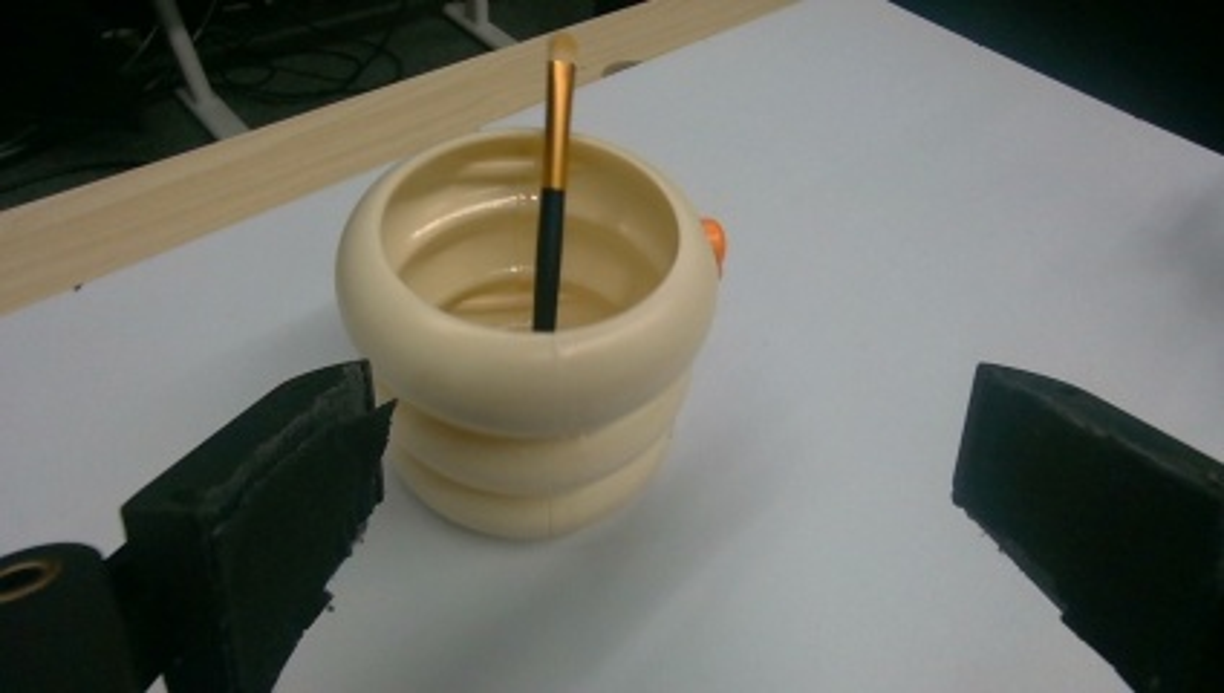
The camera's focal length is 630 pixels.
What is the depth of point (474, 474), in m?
0.172
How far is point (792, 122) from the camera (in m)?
0.398
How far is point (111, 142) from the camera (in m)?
1.418
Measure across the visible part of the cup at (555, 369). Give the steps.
Physical size ≈ 12.6 cm
Edges: (478, 133), (603, 514)
Size in the image = √((603 - 478)² + (514 - 133)²) = 401 px
